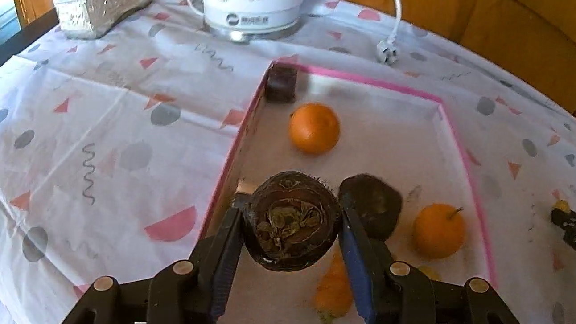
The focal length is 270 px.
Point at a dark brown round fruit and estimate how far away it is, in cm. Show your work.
Pixel: (291, 221)
Edges: (249, 252), (331, 191)
Size in pixels = √((331 - 249)² + (252 - 191)²) = 102 px
True size ≈ 4.3 cm
Depth = focal length × true size / size in pixels = 270 × 4.3 / 102 = 11.4 cm
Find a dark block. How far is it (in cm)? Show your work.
Pixel: (280, 83)
Edges: (277, 103), (282, 63)
Size in pixels = √((282 - 277)² + (103 - 63)²) = 40 px
True size ≈ 3.8 cm
Depth = focal length × true size / size in pixels = 270 × 3.8 / 40 = 25.6 cm
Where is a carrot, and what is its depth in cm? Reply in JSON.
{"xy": [334, 287], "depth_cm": 13.4}
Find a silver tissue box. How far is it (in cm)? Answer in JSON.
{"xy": [103, 1], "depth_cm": 32.9}
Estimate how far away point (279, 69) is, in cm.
24.6
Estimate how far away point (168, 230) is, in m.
0.16
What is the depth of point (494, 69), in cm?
39.2
